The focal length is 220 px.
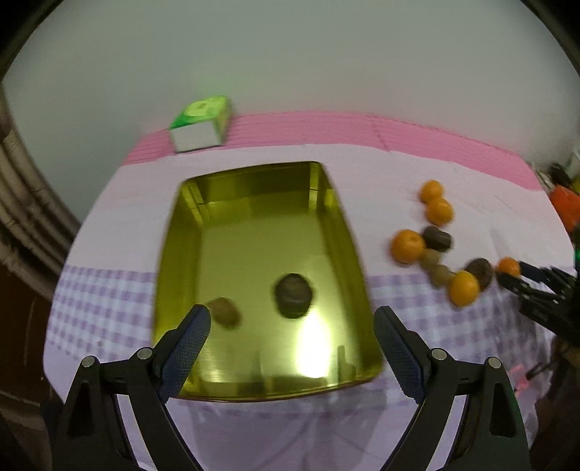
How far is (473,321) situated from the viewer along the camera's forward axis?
180mm

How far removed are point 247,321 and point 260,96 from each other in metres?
0.439

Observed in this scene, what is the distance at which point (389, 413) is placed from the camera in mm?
141

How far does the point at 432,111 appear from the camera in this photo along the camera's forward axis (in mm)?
385

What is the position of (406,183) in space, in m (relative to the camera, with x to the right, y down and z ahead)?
(0.177, -0.094, 0.300)

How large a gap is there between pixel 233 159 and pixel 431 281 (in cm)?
33.4

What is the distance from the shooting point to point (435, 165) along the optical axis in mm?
333

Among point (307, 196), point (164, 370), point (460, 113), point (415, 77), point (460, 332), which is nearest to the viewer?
point (164, 370)

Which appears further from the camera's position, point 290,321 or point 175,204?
point 175,204

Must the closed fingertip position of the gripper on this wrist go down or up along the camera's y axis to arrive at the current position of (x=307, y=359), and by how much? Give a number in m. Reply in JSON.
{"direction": "down", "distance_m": 0.066}

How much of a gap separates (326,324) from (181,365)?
145 mm

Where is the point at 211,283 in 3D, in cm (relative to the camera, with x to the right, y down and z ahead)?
(-8.2, 3.9, 21.8)

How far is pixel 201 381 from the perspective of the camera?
0.162 meters

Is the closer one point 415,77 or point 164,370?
point 164,370

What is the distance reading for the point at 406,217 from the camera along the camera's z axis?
0.263 meters

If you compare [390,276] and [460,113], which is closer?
[390,276]

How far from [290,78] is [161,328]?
474mm

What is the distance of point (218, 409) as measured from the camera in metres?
0.149

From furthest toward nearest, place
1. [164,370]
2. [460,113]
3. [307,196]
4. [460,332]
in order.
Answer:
1. [460,113]
2. [307,196]
3. [460,332]
4. [164,370]

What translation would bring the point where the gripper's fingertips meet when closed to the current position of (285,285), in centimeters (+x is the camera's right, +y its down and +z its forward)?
(-0.4, 0.1, 6.1)

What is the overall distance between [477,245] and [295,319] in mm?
274

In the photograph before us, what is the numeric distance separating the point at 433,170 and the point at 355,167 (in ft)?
0.517

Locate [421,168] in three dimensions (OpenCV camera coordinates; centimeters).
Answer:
(22.8, -13.4, 32.4)

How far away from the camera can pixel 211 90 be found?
1.227 feet

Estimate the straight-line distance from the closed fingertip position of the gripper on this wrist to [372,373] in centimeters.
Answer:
8.6

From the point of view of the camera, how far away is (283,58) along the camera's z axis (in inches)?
12.84

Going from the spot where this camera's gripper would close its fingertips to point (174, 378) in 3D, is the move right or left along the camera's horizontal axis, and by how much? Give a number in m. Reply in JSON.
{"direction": "left", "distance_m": 0.044}
